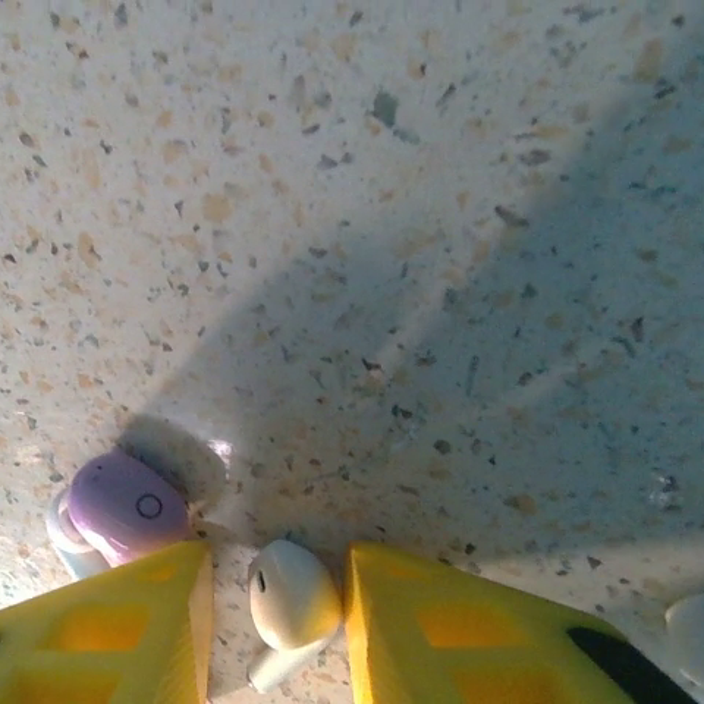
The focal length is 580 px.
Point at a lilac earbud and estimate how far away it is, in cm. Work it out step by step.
Location: (128, 506)
Endpoints: (72, 523), (172, 487)
Apparent size = √((172 − 72)² + (523 − 487)²) = 106 px
True size ≈ 1.8 cm
Distance from the camera = focal length × true size / apparent size = 580 × 1.8 / 106 = 9.8 cm
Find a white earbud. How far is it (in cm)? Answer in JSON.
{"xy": [294, 590], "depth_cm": 9.2}
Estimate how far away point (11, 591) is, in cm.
12.6
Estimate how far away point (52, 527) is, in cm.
10.3
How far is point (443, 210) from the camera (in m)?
0.075
